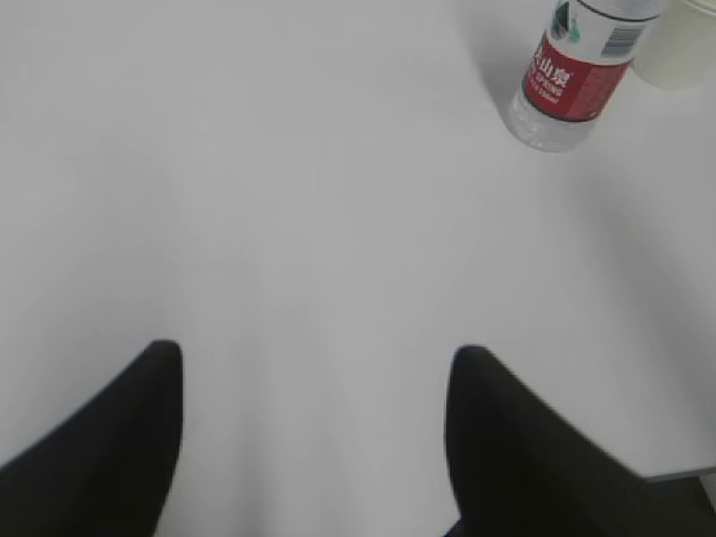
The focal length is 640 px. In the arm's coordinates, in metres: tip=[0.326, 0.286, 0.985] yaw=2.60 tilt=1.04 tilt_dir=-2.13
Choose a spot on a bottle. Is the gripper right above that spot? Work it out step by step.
Bottle: at (585, 51)
Going straight down, the gripper lands: below the image
Error right in the image: about 0.178 m
Error up in the image: about 0.284 m
Image right, in the arm's axes = (cos(yaw), sin(yaw)) = (cos(2.60), sin(2.60)) = (-0.857, 0.516)
Image up, in the arm's axes = (-sin(yaw), cos(yaw)) = (-0.516, -0.857)
Move = error right * image right + error up * image up = 0.178 * (-0.857, 0.516) + 0.284 * (-0.516, -0.857) = (-0.299, -0.152) m
Goal = tip + move = (0.326, 0.286) + (-0.299, -0.152) = (0.027, 0.134) m
Length of the move = sqrt((-0.299)^2 + (-0.152)^2) = 0.335 m
Lined up (within 0.02 m)? 0.335 >= 0.02, so no
